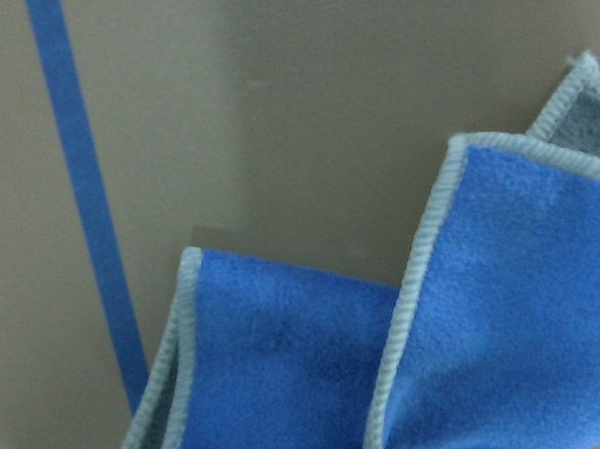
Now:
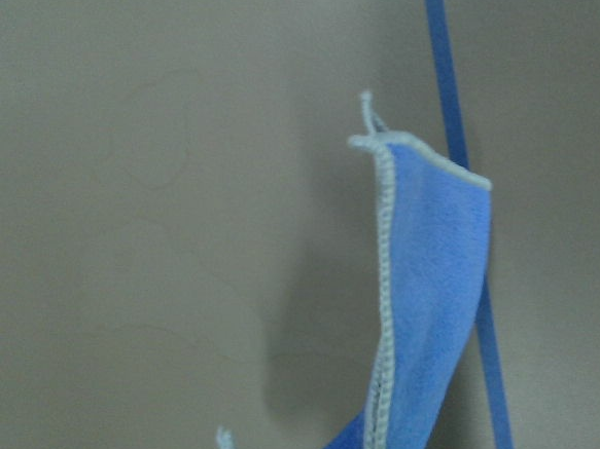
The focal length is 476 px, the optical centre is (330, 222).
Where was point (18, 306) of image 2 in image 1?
out of view
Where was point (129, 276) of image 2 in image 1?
out of view
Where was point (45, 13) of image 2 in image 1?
out of view
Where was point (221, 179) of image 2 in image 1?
out of view
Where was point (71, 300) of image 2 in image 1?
out of view
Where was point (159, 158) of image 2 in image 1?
out of view
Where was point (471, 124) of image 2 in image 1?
out of view
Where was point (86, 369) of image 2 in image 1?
out of view
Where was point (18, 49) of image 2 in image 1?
out of view
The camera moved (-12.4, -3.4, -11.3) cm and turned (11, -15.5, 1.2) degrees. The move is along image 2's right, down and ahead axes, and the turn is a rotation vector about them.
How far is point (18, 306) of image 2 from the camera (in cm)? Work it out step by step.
Same point in image 1: out of view, so can't triangulate
Depth by eye ≈ 36.6 cm
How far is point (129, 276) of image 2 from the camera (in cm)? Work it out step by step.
Same point in image 1: out of view, so can't triangulate
Depth by eye ≈ 33.9 cm
